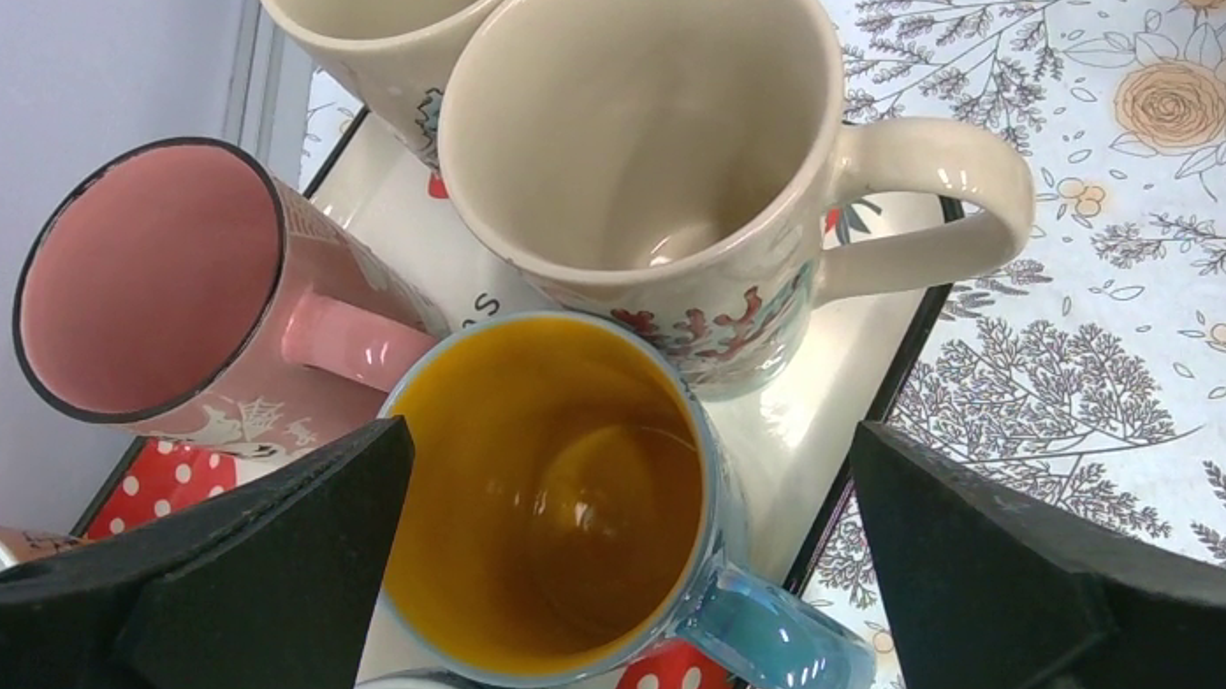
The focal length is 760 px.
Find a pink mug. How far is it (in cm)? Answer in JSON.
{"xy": [217, 326], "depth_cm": 27.4}
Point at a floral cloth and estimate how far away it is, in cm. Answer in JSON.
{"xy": [1130, 380], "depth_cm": 25.9}
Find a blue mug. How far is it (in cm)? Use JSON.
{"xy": [570, 547], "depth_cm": 27.0}
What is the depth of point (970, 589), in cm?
9.7
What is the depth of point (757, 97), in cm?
21.1
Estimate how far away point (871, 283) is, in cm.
22.1
